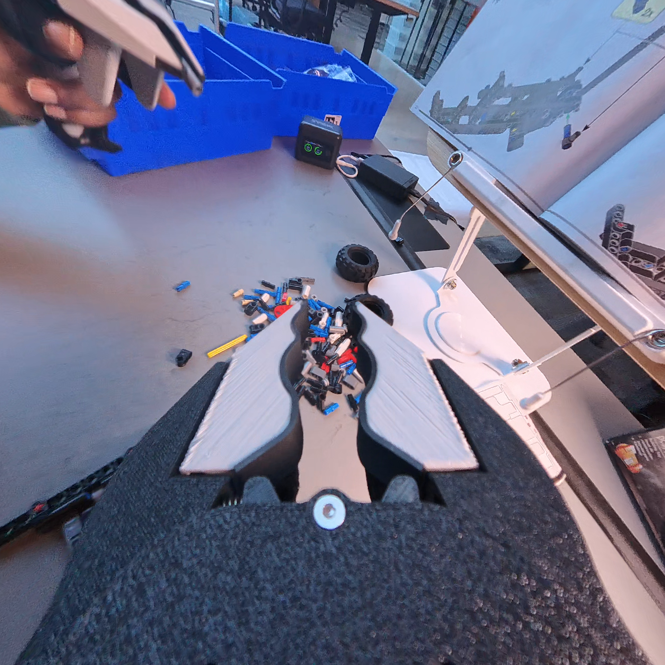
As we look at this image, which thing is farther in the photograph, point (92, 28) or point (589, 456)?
point (589, 456)

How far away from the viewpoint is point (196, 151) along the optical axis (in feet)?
1.340

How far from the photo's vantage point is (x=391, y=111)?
3169 millimetres

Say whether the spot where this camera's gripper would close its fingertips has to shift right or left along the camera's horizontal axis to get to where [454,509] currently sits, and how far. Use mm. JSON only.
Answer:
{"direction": "right", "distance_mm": 24}

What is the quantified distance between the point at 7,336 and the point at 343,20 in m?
6.536

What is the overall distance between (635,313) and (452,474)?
184 millimetres

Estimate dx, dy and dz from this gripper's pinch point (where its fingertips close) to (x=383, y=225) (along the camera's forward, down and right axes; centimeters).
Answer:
(30.8, -16.2, 8.4)

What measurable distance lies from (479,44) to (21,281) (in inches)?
18.01

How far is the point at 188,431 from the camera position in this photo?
71 millimetres

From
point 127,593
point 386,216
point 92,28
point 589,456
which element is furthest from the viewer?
point 386,216

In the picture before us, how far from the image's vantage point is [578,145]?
18.8 cm

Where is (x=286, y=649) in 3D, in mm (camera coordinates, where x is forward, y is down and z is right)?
(37, 43, -6)

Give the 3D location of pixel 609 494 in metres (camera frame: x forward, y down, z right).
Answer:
(0.283, 0.164, 0.280)

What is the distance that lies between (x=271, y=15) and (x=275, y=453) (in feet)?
13.179

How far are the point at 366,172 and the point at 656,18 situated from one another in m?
0.395

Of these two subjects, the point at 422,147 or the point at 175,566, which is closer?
the point at 175,566

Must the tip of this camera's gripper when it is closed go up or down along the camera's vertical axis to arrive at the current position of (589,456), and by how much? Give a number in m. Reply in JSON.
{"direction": "down", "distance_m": 0.149}

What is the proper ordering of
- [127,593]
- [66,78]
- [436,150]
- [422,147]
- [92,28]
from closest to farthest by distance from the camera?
[127,593] < [92,28] < [66,78] < [436,150] < [422,147]

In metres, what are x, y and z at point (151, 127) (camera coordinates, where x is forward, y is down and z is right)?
(0.343, -0.252, -0.222)

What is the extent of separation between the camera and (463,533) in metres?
0.049

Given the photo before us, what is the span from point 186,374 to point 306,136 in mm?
446

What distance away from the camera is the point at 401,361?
0.311 feet

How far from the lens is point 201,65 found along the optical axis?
0.503 meters

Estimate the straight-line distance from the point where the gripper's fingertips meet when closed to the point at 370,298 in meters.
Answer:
0.173

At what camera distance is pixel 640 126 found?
17.2 centimetres

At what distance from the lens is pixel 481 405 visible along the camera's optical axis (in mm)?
79

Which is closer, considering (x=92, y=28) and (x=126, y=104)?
(x=92, y=28)
